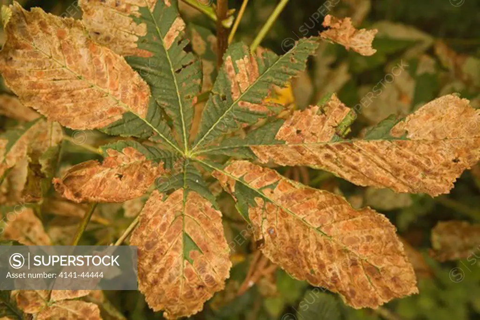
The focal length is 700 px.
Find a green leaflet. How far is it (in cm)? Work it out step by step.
Position in the image: (247, 87)
Edge pixels: (192, 148), (316, 38)
Span in pixels = sqrt((316 - 192)^2 + (148 - 38)^2) = 166 px
Real span: about 10.0 cm
Depth = focal length * real span / span in pixels = 700 * 10.0 / 166 = 42.2 cm
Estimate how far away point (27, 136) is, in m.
0.495
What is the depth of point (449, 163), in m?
0.391
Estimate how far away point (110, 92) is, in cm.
41.1
